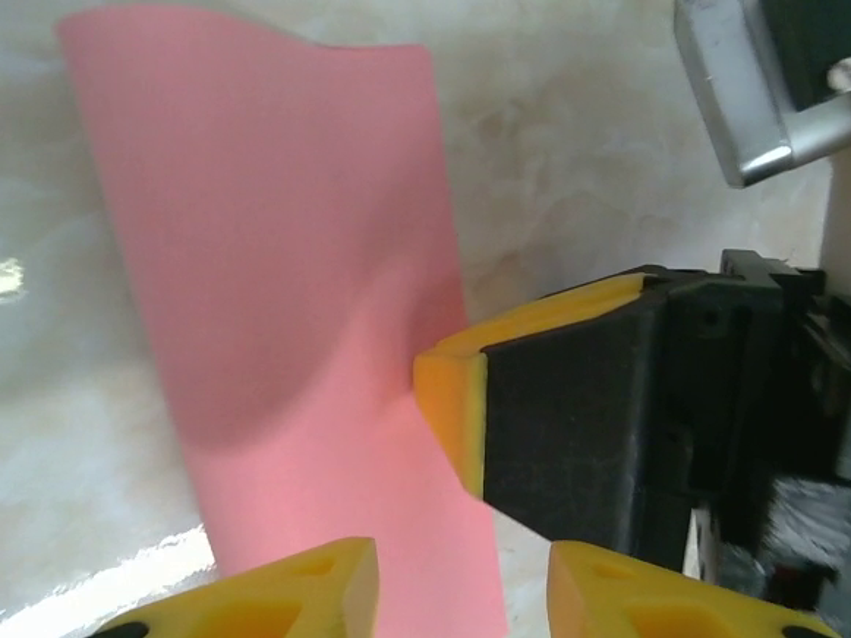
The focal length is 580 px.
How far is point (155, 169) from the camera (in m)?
0.121
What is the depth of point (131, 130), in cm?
11.8
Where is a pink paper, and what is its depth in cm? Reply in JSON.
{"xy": [271, 167], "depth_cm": 13.4}
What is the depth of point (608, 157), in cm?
18.7
